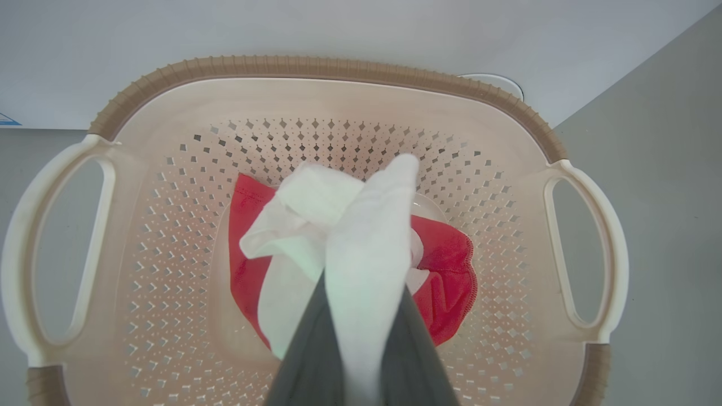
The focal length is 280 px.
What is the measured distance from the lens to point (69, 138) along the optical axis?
28.8 cm

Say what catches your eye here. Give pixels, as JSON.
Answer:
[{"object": "red garment", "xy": [445, 265]}, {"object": "white cloth", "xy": [361, 236]}]

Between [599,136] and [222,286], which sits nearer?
[222,286]

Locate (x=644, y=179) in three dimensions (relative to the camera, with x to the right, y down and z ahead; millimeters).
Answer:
(455, -63, 423)

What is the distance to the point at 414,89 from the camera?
0.209 m

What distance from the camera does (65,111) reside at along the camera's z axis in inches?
10.52

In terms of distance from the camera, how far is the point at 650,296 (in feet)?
1.236

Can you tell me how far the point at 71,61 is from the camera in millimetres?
207

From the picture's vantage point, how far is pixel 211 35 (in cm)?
19.3

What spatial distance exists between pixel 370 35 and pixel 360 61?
23mm

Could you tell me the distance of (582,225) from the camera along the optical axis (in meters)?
0.377

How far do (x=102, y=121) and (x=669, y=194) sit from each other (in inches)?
28.56

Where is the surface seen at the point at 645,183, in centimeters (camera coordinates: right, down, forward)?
(45.5, -5.6, 42.2)

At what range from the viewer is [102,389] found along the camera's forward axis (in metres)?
0.147

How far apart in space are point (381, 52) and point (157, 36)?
0.551 feet

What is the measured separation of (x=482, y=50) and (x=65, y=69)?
13.83 inches

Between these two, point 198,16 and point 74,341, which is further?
point 198,16
